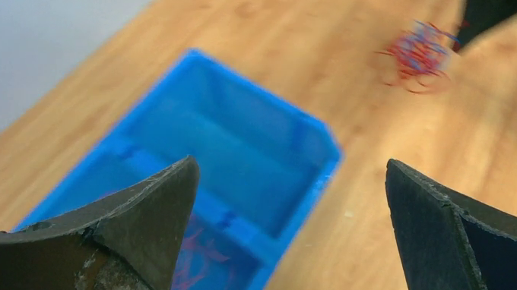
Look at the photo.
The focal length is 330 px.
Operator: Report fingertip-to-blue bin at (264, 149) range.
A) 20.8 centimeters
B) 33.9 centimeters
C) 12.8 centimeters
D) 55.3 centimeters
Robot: B) 33.9 centimeters
